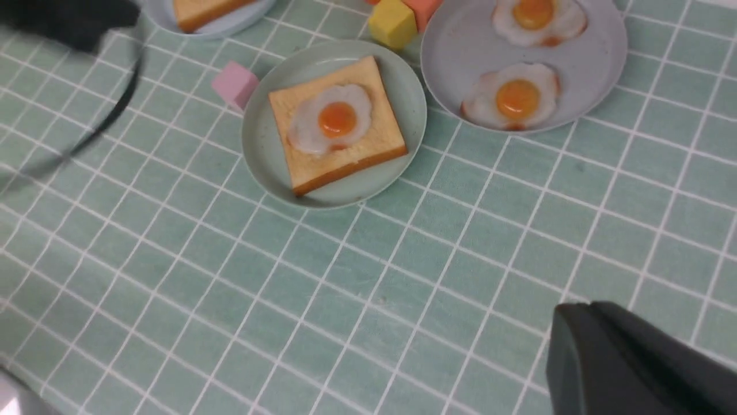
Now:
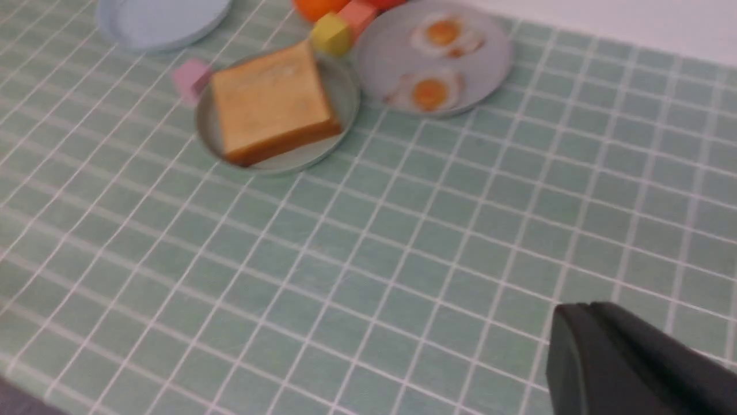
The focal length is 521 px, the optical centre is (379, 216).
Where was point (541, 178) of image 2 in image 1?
[661, 223]
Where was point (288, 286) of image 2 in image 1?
[352, 347]
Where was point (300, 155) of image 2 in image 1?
[362, 182]
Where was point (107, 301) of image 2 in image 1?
[165, 350]
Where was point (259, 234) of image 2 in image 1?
[318, 281]
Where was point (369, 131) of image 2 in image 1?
[442, 150]
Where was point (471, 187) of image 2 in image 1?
[570, 232]
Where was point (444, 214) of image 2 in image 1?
[533, 266]
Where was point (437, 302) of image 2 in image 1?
[525, 383]
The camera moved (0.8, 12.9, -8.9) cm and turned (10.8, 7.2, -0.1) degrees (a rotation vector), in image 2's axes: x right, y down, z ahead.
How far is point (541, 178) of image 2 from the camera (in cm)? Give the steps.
In image 1: (661, 223)
Lens distortion: small
Without the rotation = (661, 223) rotated by (-10.8, -7.2, 0.1) degrees = (586, 320)
Shift in y = 320 - 178 = 142 px
Pixels from centre = 320 - 216 = 104 px
Depth = (focal length × move down - pixels from centre × move ahead) / shift = (521 × 12.9 - 104 × (-8.9)) / 142 = (6720.9 - (-925.6)) / 142 = 7646.5 / 142 = 53.8 cm
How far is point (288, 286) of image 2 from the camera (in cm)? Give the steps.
In image 1: (352, 347)
Lens distortion: small
Without the rotation = (352, 347) rotated by (-10.8, -7.2, 0.1) degrees = (281, 461)
Shift in y = 461 - 286 = 175 px
Pixels from centre = 461 - 216 = 245 px
Depth = (focal length × move down - pixels from centre × move ahead) / shift = (521 × 12.9 - 245 × (-8.9)) / 175 = (6720.9 - (-2180.5)) / 175 = 8901.4 / 175 = 50.9 cm
